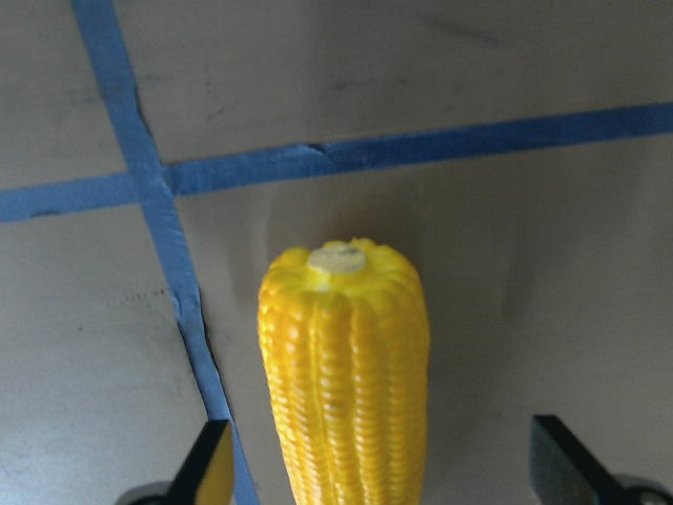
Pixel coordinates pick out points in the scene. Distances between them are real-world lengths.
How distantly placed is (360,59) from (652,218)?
0.374 ft

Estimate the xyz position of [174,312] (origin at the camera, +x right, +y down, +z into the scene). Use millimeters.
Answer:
(-58, 21, 169)

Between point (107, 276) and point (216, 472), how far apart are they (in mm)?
74

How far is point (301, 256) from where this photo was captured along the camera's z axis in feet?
0.47

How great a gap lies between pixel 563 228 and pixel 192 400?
15.0 cm

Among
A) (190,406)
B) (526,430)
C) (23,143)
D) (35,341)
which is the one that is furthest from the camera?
(526,430)

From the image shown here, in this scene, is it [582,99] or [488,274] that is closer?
[582,99]

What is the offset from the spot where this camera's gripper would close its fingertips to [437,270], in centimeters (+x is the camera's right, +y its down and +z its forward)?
(2.2, -5.2, 0.9)

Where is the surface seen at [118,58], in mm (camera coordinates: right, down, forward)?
(-59, -51, 129)

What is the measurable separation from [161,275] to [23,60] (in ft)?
0.23

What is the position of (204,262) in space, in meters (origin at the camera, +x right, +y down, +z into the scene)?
(-0.045, 0.004, 0.160)

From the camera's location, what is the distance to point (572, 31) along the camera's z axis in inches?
5.29

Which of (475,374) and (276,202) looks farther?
(475,374)

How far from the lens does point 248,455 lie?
0.21m

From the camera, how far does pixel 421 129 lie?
0.474 ft

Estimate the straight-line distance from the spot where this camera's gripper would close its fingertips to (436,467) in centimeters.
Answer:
7.9

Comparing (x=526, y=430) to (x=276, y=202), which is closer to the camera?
(x=276, y=202)

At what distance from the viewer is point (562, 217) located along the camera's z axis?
0.16 m

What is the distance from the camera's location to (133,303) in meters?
0.17

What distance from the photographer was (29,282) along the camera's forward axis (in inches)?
6.24

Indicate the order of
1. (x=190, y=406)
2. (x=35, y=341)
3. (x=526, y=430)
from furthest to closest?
1. (x=526, y=430)
2. (x=190, y=406)
3. (x=35, y=341)

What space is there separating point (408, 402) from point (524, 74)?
0.10m

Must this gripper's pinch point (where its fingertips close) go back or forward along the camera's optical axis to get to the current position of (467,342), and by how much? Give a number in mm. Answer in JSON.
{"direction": "forward", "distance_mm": 26}

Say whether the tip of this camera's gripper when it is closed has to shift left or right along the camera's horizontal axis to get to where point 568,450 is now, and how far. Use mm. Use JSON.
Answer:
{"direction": "right", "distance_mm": 46}

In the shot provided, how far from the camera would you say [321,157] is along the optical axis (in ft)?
0.48

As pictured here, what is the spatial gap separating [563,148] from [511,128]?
19 mm

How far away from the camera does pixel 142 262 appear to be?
15.8 centimetres
